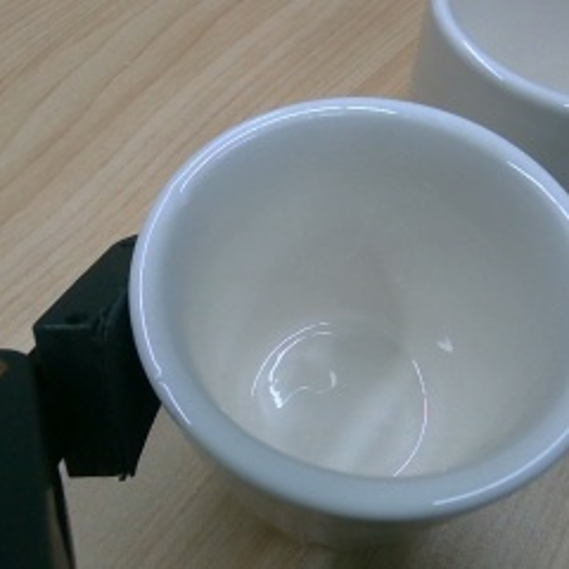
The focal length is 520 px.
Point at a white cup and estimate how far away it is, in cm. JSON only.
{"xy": [318, 349], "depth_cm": 11.8}
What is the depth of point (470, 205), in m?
0.080
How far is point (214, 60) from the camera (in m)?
0.195
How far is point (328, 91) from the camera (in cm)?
18.9
